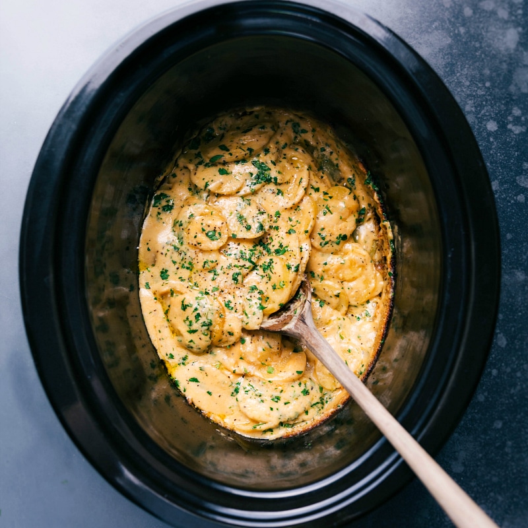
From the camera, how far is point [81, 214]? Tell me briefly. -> The depth is 39.2 cm.
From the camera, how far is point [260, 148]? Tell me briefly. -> The depth is 47.9 cm.
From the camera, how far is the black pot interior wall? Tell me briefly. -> The depth is 45.4 cm.
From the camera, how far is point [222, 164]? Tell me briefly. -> The depth is 47.7 cm.
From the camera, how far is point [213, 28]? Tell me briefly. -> The depth is 39.9 cm.
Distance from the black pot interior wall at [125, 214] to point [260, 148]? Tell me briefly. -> Roughly 9.9 cm.
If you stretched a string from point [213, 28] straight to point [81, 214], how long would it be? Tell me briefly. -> Around 12.7 cm.
